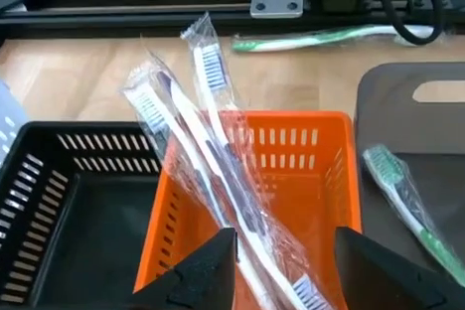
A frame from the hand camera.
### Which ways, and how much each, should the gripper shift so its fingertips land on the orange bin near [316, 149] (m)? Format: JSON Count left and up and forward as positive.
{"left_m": -0.032, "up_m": 0.001, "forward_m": 0.118}

